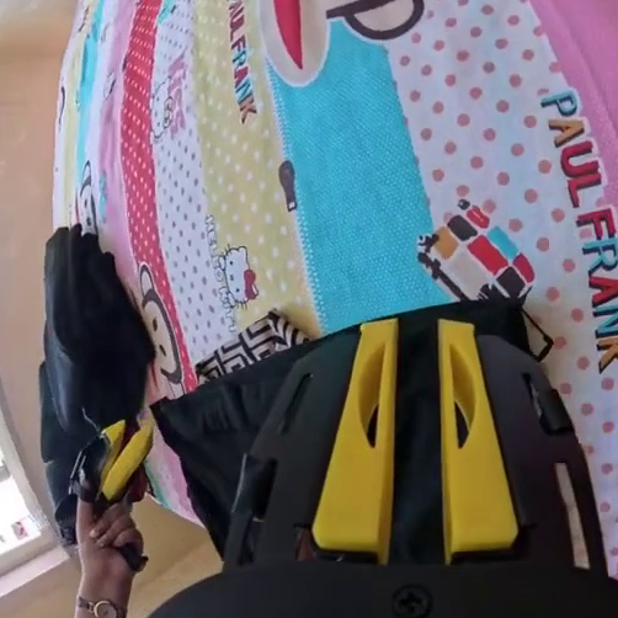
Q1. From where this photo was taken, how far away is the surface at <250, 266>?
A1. Maybe 34.8 cm.

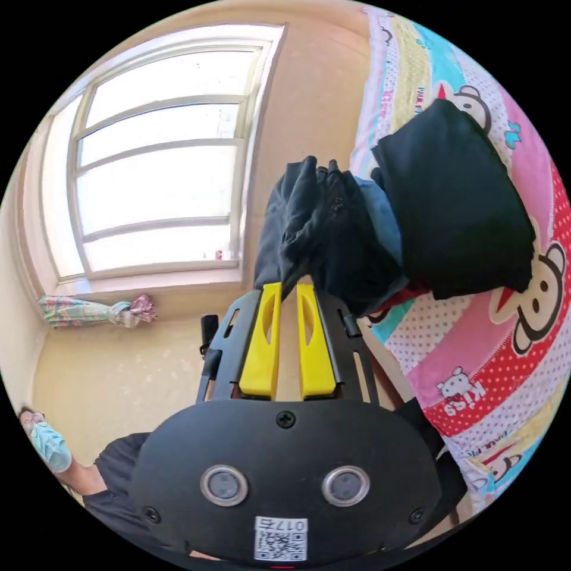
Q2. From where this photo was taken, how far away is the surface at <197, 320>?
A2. Maybe 130.7 cm.

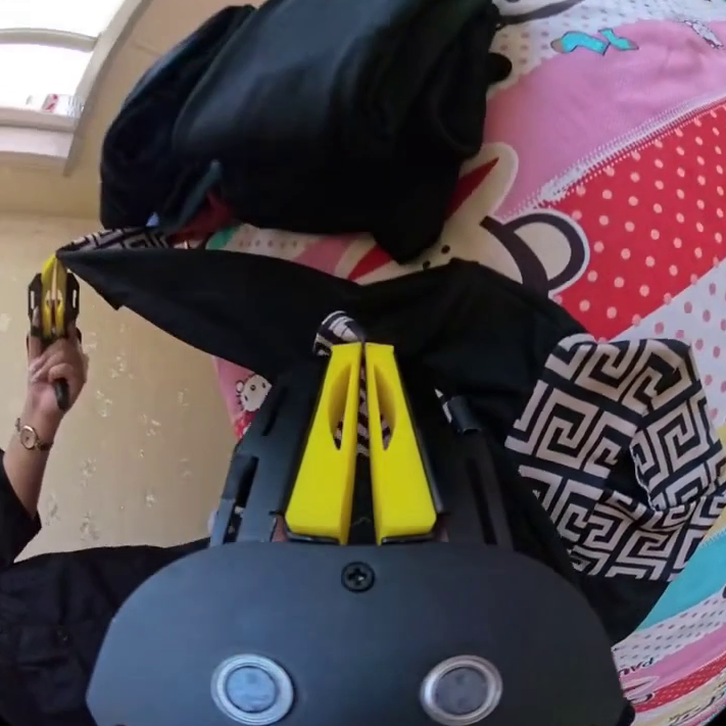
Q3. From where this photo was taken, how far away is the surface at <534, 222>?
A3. Maybe 18.5 cm.

